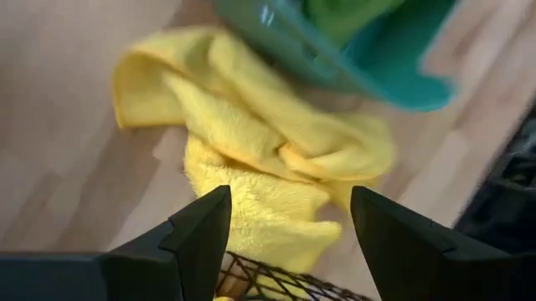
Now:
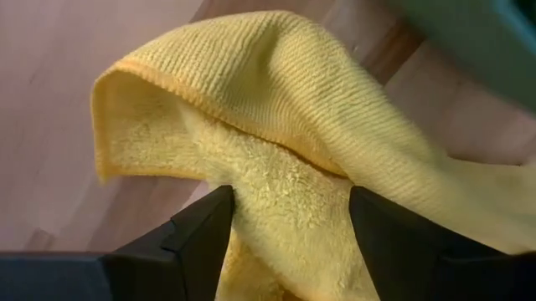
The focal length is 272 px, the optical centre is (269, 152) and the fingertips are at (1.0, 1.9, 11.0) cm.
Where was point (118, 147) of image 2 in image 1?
[128, 105]
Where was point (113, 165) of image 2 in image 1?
[126, 117]
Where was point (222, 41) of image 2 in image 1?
[187, 41]
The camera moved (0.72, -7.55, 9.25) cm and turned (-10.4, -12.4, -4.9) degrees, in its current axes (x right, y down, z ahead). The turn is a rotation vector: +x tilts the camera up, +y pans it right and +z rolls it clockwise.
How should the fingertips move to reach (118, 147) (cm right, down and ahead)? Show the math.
Match in image 1: (128, 105)
Lens distortion: small
Without the rotation = (128, 105) rotated by (10.4, 12.4, 4.9) degrees = (197, 49)
Parallax in y = 49 - 147 = -98 px
Pixels from centre = 49 - 152 = -103 px
Depth = (focal length * move down - pixels from centre * move ahead) / parallax = (272 * (-7.55) - (-103) * 9.25) / (-98) = (-2053.6 - (-952.75)) / (-98) = -1100.85 / (-98) = 11.2 cm
Right of the camera = (x - centre x) * depth / focal length = (118 - 269) * 11.2 / 272 = -6.2 cm
Down from the camera = (y - centre y) * depth / focal length = (147 - 152) * 11.2 / 272 = -0.2 cm
From the fingertips = (right, down, depth) - fingertips = (-6.2, -0.2, 11.2) - (1.0, 1.9, 11.0) = (-7.2, -2.1, 0.2) cm
Between the fingers? no
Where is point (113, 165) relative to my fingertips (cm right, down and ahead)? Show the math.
Match in image 1: (126, 117)
Lens distortion: small
Without the rotation = (126, 117) rotated by (10.4, 12.4, 4.9) degrees = (195, 61)
Parallax in y = 61 - 165 = -104 px
Pixels from centre = 61 - 152 = -91 px
Depth = (focal length * move down - pixels from centre * move ahead) / parallax = (272 * (-7.55) - (-91) * 9.25) / (-104) = (-2053.6 - (-841.75)) / (-104) = -1211.85 / (-104) = 11.7 cm
Right of the camera = (x - centre x) * depth / focal length = (113 - 269) * 11.7 / 272 = -6.7 cm
Down from the camera = (y - centre y) * depth / focal length = (165 - 152) * 11.7 / 272 = 0.6 cm
From the fingertips = (right, down, depth) - fingertips = (-6.7, 0.6, 11.7) - (1.0, 1.9, 11.0) = (-7.7, -1.3, 0.7) cm
Between the fingers? no
